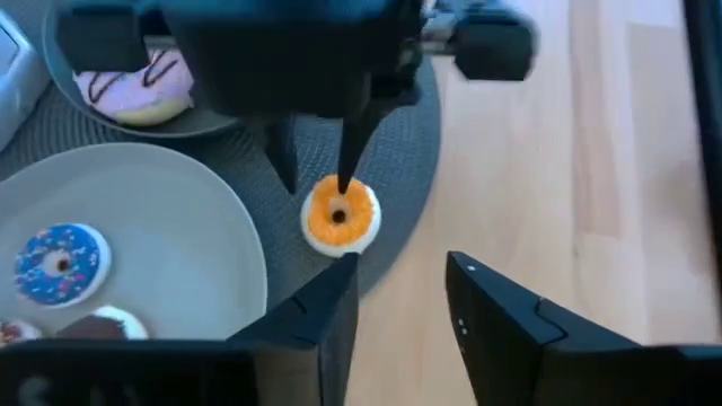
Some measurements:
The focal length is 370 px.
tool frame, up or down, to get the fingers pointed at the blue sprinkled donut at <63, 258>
down
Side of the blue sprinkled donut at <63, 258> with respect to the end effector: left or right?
left
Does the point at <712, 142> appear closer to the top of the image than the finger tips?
yes
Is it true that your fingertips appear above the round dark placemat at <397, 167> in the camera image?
no
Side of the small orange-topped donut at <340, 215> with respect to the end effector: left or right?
left
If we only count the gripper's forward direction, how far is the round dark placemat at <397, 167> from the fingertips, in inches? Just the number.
5.9
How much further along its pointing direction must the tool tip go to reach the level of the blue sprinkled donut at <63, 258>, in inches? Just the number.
3.7
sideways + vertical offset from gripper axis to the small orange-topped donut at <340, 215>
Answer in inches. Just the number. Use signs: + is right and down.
[-1.0, 1.1]
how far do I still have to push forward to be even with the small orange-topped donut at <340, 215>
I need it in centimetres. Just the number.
11.8
